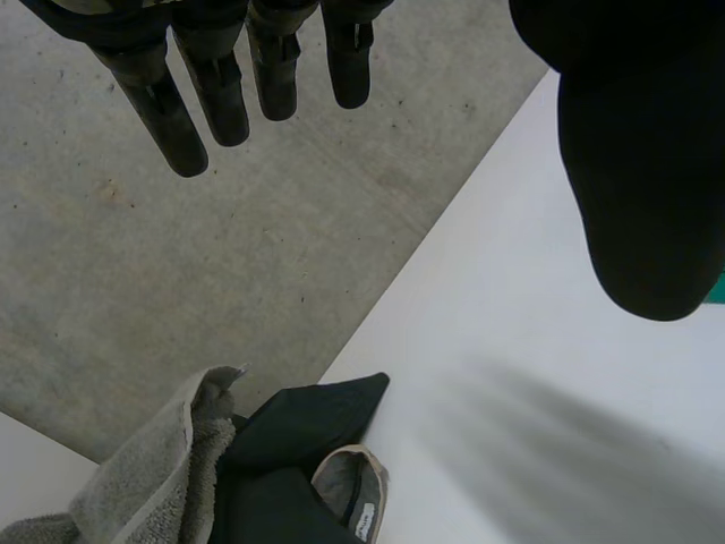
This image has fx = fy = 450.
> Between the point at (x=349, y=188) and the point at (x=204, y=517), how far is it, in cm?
Just about 50.1 cm.
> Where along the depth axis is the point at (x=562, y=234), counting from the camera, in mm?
Close to 413 mm.
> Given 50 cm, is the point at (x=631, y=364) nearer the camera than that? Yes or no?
Yes.
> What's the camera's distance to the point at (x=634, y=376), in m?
Maybe 0.262 m.
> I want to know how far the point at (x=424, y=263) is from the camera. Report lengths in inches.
26.0 in from the camera.
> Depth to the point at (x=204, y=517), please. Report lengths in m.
Estimated at 0.324 m.
